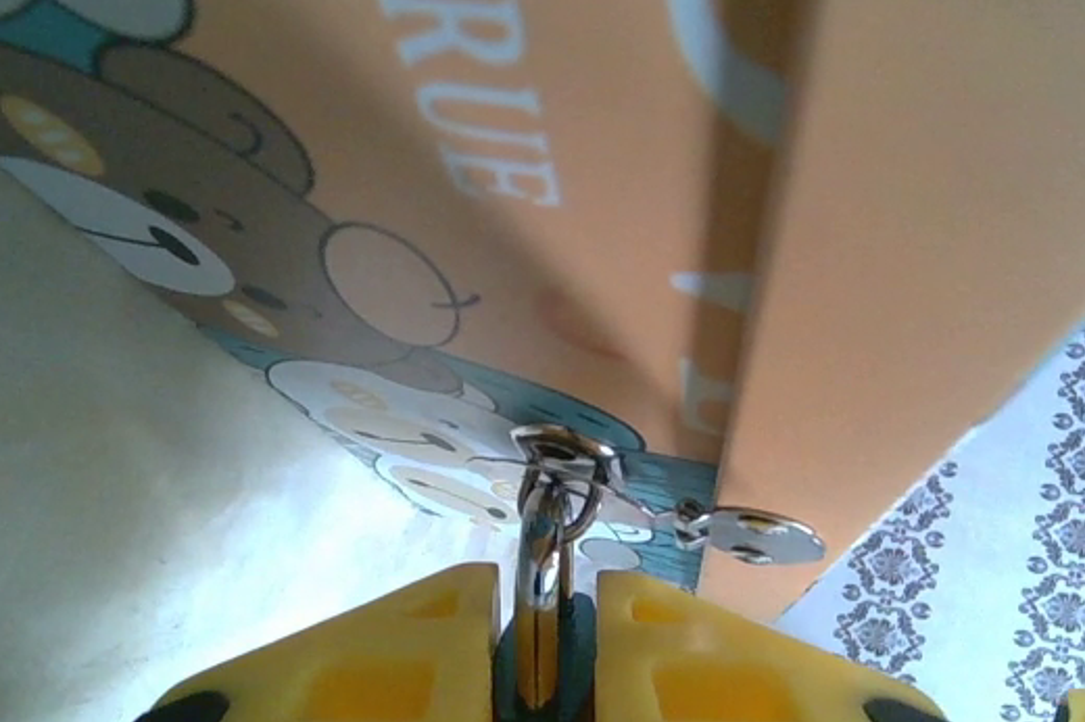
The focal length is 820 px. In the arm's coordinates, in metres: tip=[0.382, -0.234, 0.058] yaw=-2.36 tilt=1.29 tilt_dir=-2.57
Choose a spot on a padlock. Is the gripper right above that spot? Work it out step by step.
Padlock: at (545, 583)
Spot straight below the gripper: (221, 522)
Gap right in the image ≈ -0.006 m (as if seen from straight overhead; perspective puts the point's pixel right of the landing spot)
Gap up in the image ≈ 0.014 m (as if seen from straight overhead; perspective puts the point's pixel below the landing spot)
Image right, in the arm's axes = (cos(yaw), sin(yaw)) = (cos(-2.36), sin(-2.36)) = (-0.710, -0.704)
Image up, in the arm's axes = (-sin(yaw), cos(yaw)) = (0.704, -0.710)
Move = gap right × image right + gap up × image up = -0.006 × (-0.710, -0.704) + 0.014 × (0.704, -0.710) = (0.014, -0.006) m
New position = tip + move = (0.382, -0.234) + (0.014, -0.006) = (0.396, -0.240) m
Length of the move = √(0.014² + (-0.006)²) = 0.015 m
Lined up (within 0.02 m)? 0.015 < 0.02, so yes
